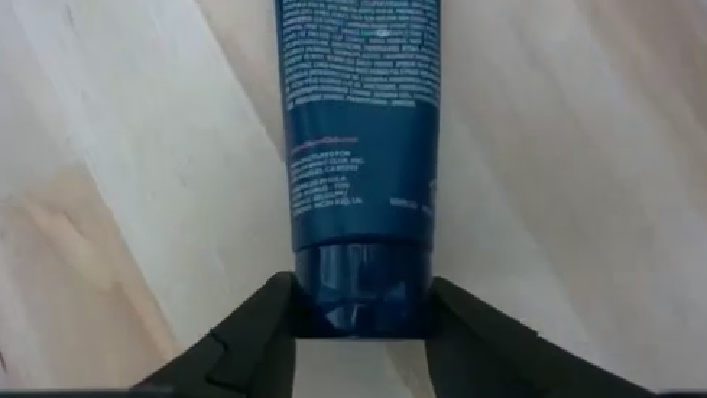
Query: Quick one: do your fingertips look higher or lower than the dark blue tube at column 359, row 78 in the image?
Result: lower
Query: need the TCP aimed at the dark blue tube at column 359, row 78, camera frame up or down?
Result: up
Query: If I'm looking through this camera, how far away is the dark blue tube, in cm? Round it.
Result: 10 centimetres
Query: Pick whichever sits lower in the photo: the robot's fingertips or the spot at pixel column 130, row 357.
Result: the spot at pixel column 130, row 357
